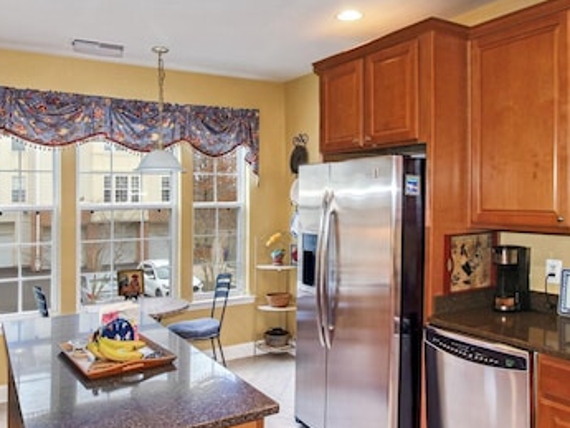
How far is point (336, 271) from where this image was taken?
3.20 metres

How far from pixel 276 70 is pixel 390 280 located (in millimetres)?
2574

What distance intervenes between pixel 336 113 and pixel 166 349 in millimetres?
1934

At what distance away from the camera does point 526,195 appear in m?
2.74

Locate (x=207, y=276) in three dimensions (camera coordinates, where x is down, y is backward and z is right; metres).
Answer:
(0.58, -5.02, -0.72)

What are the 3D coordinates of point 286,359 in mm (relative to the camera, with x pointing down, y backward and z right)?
(1363, -5102, 13)

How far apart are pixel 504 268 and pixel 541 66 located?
3.60ft

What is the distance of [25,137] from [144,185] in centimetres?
107

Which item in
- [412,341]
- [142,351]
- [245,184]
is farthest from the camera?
[245,184]

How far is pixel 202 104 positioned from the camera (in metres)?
4.78

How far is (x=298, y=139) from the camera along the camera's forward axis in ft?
16.6

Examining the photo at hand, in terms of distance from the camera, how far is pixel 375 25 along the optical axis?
3.51m

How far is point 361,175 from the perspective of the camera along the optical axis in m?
3.03

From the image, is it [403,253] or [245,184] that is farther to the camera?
[245,184]

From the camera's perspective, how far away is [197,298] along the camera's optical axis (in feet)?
16.1

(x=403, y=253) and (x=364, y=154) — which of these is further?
(x=364, y=154)

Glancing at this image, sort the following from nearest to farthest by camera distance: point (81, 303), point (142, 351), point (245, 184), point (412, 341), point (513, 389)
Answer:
1. point (142, 351)
2. point (513, 389)
3. point (412, 341)
4. point (81, 303)
5. point (245, 184)

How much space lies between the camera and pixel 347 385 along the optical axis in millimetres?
3167

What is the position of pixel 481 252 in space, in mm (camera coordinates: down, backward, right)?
(220, -3187, 1146)

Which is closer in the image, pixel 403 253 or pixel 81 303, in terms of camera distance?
pixel 403 253

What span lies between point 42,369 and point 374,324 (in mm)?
1702

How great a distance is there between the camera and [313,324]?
341cm

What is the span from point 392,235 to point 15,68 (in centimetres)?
308
